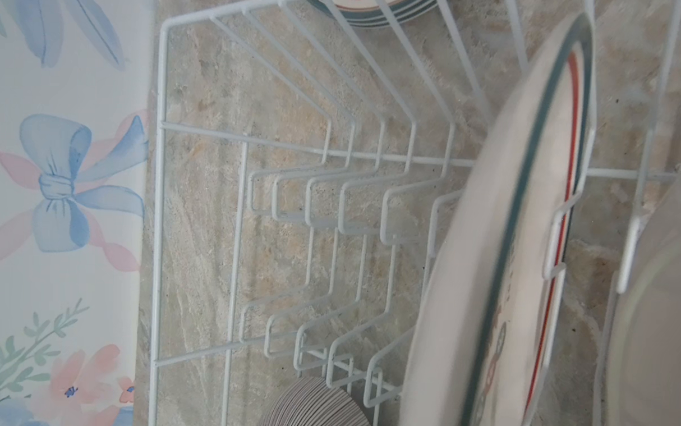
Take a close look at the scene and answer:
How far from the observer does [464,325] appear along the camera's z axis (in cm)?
6.1

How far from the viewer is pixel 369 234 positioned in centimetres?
28.9

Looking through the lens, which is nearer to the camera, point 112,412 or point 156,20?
point 156,20

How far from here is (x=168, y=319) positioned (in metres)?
0.48

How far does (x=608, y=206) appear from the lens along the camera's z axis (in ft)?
0.62

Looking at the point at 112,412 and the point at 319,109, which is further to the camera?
the point at 112,412

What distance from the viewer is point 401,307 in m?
0.27

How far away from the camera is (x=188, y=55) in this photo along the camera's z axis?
1.448ft

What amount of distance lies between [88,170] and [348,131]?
355 millimetres

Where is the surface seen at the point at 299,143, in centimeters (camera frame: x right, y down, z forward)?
(-3.3, -5.4, 33.7)

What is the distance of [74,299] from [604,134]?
1.883 ft

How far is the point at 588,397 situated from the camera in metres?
0.19

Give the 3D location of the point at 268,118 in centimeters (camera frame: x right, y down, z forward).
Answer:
(-6.2, -7.9, 36.2)

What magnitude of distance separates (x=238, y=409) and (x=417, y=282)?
0.25m

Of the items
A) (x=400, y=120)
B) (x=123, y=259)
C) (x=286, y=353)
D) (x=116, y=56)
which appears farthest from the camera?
(x=123, y=259)

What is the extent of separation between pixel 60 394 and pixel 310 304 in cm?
38.7

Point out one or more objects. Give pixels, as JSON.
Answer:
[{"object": "upright white dark-rimmed plate", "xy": [479, 297]}, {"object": "white wire dish rack", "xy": [165, 122]}]

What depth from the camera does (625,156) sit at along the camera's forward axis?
0.601 ft
